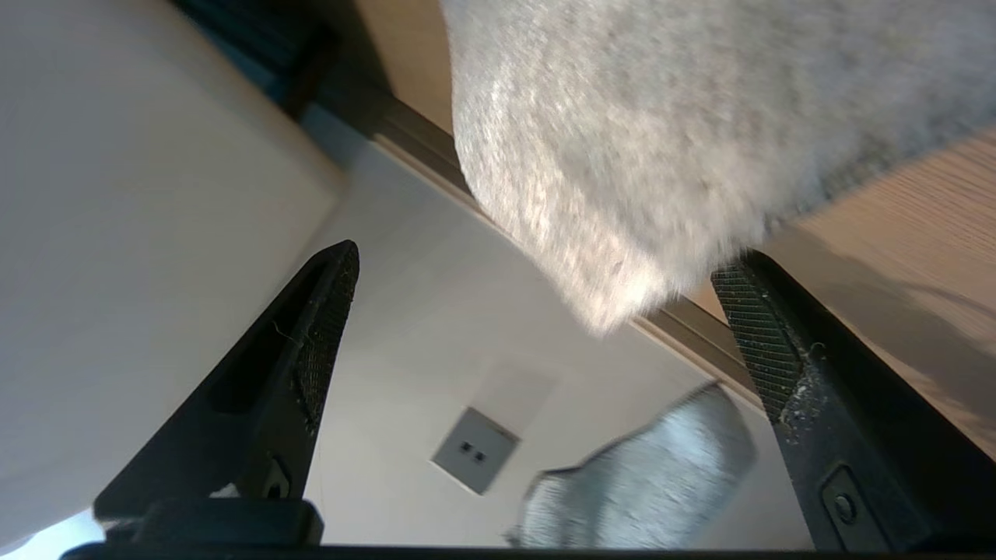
**For the wall socket, is its width over 4 cm? Yes or no?**
yes

